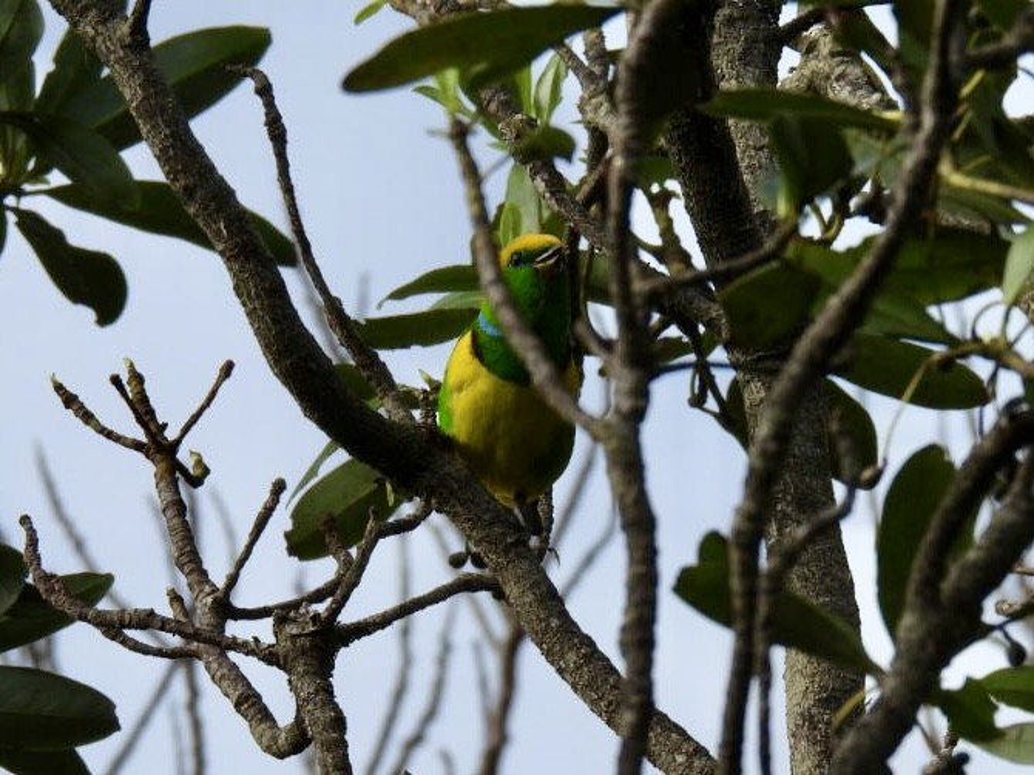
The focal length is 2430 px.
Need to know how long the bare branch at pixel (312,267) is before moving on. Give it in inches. It's about 4.2 in long.
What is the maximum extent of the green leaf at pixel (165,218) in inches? My estimate is 3.1 in.
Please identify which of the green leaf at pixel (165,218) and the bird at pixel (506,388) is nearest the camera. The green leaf sits closer.
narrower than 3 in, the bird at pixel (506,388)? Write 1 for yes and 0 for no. 1
